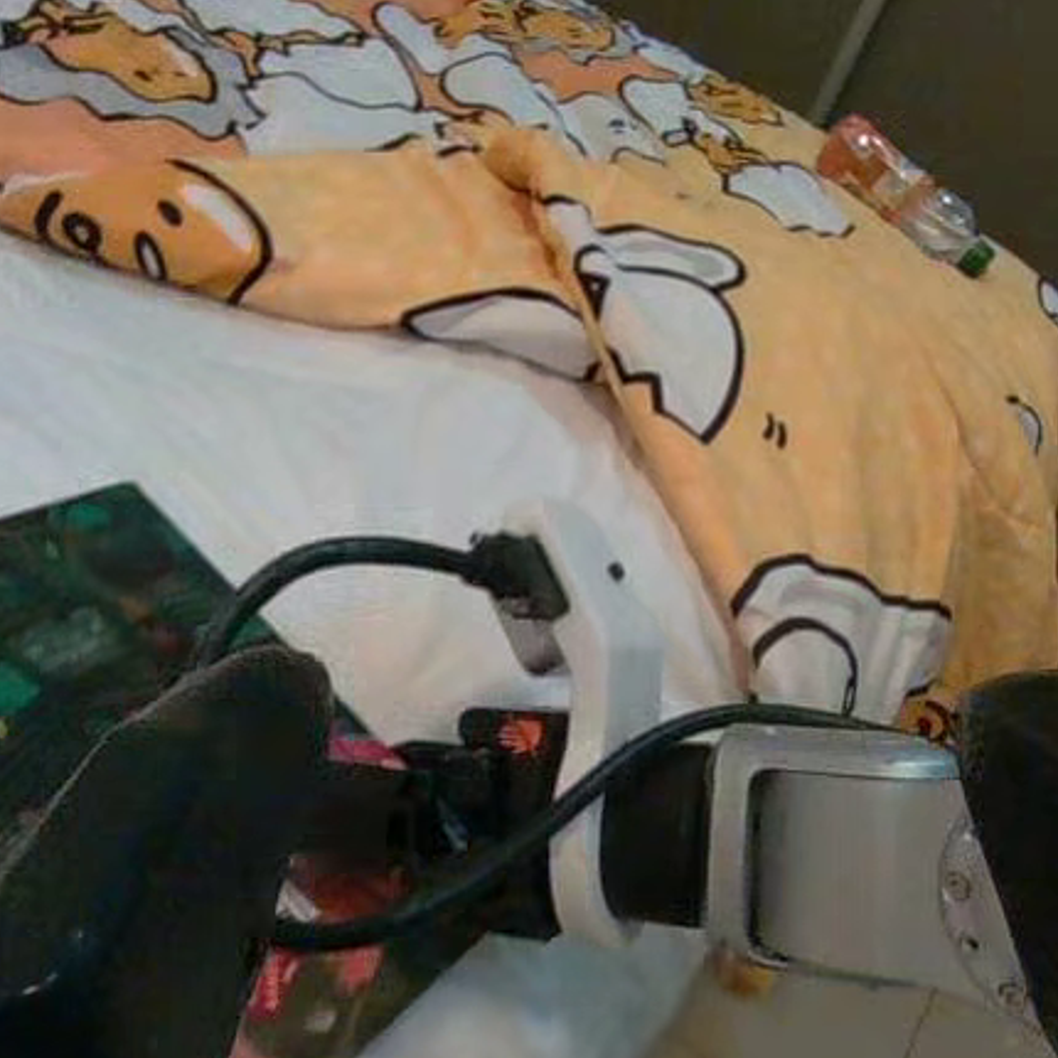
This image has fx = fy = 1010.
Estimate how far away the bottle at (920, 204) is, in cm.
92.0
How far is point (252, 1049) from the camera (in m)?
0.241
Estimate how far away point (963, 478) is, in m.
0.584
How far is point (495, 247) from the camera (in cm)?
52.1
